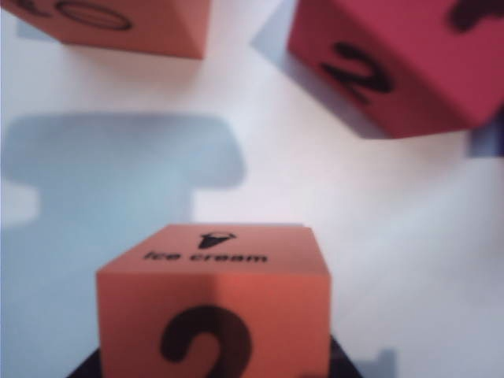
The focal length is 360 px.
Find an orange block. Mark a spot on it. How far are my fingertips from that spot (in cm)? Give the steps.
Where the fingertips would meet: pixel (223, 333), depth ~ 9.5 cm
Orange block: pixel (221, 301), depth ~ 7.4 cm
Ahead = object depth - fingertip depth = 7.4 - 9.5 = -2.1 cm
Right of the fingertips ~ 0.2 cm
Down from the fingertips ~ -1.5 cm
Straight-line distance = sqrt(ahead**2 + right**2 + down**2) = sqrt((-2.1)**2 + 0.2**2 + (-1.5)**2) = 2.6 cm
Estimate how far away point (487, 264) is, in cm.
13.2
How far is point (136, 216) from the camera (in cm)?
13.0
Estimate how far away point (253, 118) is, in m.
0.13
